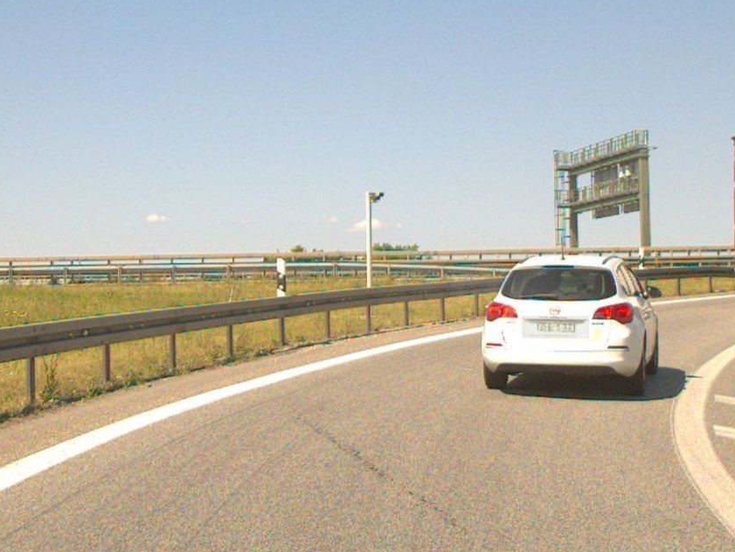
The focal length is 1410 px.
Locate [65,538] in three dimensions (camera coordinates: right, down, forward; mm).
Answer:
(-1583, 1309, 7335)

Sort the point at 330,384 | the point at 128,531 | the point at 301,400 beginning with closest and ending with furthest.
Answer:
the point at 128,531
the point at 301,400
the point at 330,384

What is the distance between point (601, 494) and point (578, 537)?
4.78ft

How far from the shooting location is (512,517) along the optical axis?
8.46 metres

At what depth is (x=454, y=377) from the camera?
17.1m

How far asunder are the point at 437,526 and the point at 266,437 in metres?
3.62

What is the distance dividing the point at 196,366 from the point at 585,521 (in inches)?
382

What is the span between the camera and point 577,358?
578 inches

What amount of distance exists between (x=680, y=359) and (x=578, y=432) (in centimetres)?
856

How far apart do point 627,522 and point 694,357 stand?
41.6 feet

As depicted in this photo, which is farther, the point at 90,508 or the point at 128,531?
the point at 90,508

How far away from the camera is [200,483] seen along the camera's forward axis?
360 inches

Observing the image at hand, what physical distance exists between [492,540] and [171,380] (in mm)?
8465

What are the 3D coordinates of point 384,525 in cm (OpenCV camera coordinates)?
(9, 132, 787)

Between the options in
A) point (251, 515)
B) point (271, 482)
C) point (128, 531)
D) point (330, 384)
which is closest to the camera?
point (128, 531)

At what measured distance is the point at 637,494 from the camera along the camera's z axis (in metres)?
9.34

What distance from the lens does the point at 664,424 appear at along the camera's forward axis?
1309cm

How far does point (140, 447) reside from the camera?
1068 cm

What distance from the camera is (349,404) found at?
14187mm

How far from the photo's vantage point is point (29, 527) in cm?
751

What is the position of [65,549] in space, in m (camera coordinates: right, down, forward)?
(-1.52, 1.32, 7.07)

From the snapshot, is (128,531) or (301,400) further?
(301,400)

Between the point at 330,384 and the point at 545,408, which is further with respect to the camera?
the point at 330,384
